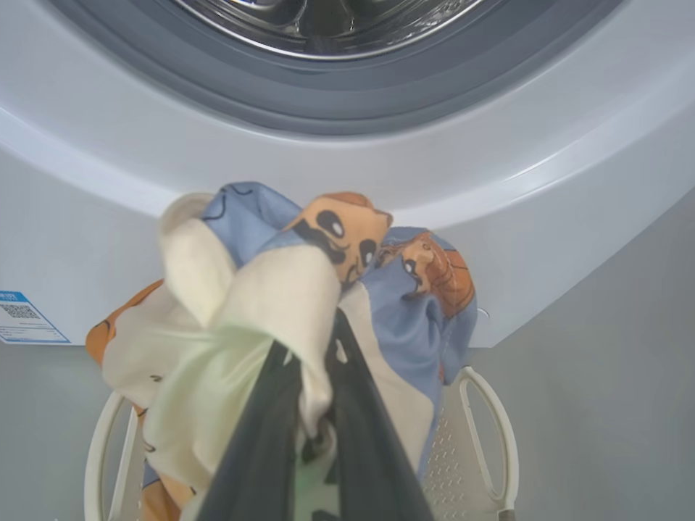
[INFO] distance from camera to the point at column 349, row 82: 0.202 m
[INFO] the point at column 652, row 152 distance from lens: 0.236 m
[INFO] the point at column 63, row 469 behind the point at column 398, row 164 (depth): 0.069 m
